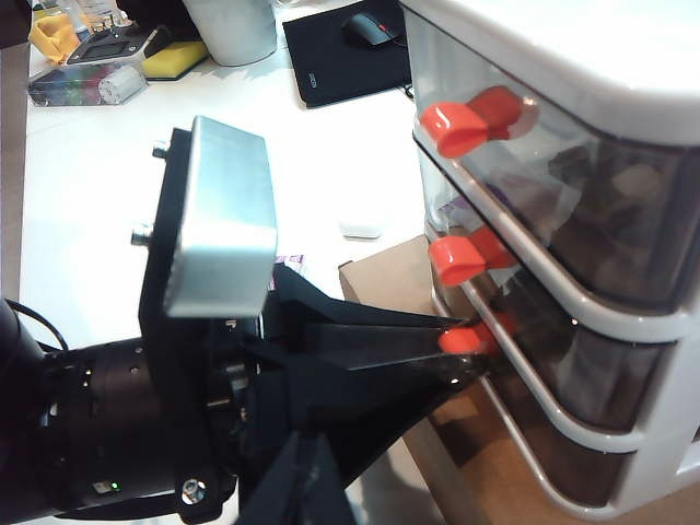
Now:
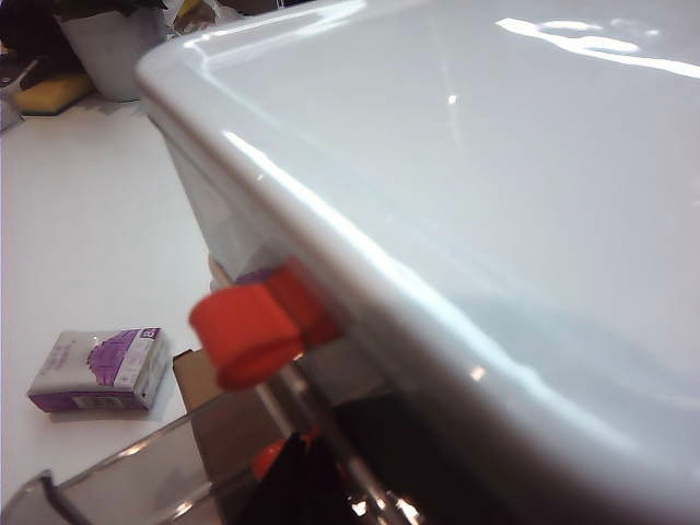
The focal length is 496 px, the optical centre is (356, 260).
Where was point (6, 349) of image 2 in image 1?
hidden
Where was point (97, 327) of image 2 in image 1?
hidden
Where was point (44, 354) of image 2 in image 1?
hidden
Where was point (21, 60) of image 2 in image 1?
[143, 31]
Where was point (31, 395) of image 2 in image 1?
hidden
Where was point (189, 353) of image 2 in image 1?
[351, 263]
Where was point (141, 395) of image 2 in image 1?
hidden
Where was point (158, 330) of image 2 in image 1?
[302, 257]
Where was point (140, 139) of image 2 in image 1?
[255, 99]
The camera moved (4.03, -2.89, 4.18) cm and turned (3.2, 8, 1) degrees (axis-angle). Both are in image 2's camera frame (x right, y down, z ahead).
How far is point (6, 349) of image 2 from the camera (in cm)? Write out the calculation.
Match in image 1: hidden, so can't triangulate
Estimated depth: about 39.7 cm
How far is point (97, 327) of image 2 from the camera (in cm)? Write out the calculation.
Match in image 1: hidden, so can't triangulate
Estimated depth: about 40.7 cm
